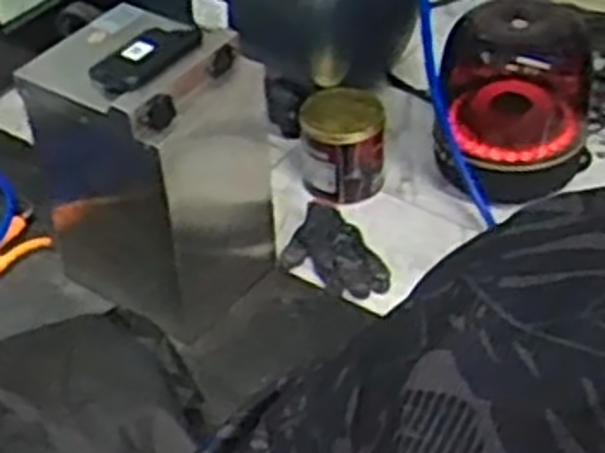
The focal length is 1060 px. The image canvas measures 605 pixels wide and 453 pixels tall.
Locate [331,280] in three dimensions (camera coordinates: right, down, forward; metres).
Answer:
(0.036, 0.069, 1.347)

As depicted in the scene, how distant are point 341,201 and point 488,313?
123.4 centimetres

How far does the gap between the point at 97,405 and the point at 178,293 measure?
32.3 centimetres

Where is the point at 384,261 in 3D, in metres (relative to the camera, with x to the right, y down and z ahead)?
(0.107, 0.046, 1.390)

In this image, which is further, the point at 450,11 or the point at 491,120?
the point at 450,11

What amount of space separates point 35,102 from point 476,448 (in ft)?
3.386

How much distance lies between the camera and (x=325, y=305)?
4.324 ft

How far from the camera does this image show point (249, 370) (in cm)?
123.8

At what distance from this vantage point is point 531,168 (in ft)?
4.740

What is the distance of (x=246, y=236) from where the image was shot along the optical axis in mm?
1428

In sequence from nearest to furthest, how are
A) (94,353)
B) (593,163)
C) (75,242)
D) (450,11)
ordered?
(94,353) < (75,242) < (593,163) < (450,11)

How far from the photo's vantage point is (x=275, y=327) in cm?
128.8

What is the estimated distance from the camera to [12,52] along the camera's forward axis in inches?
67.29

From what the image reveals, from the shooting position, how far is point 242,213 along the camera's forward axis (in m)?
1.458

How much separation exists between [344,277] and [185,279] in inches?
8.11

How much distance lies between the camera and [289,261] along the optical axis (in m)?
1.402

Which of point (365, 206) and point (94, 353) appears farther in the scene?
point (365, 206)

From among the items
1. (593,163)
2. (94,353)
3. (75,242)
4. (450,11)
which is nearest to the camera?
(94,353)

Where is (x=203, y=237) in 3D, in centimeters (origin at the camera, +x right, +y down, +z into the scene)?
(-13.4, 1.5, 142.5)

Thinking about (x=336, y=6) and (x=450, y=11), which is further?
(x=450, y=11)

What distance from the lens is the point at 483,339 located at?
0.242m

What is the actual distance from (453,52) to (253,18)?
308 millimetres

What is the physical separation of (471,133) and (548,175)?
4.73 inches
